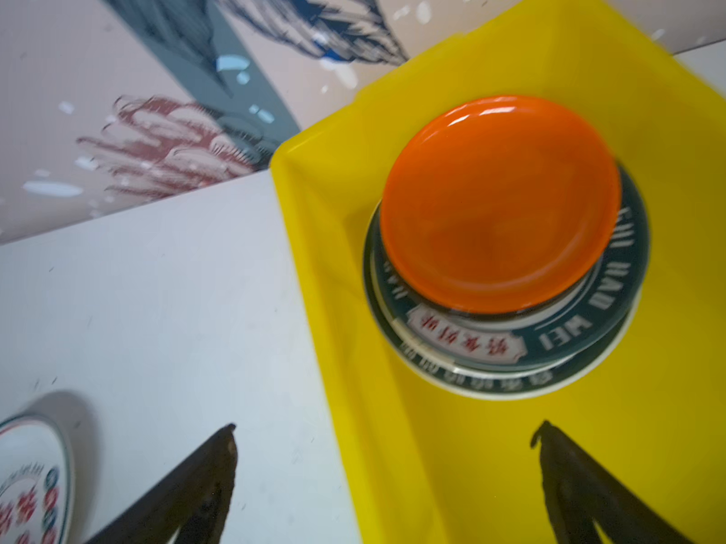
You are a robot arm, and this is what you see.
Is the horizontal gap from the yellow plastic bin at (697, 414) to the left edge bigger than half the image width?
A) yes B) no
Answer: A
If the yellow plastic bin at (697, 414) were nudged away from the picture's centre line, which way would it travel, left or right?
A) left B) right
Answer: B
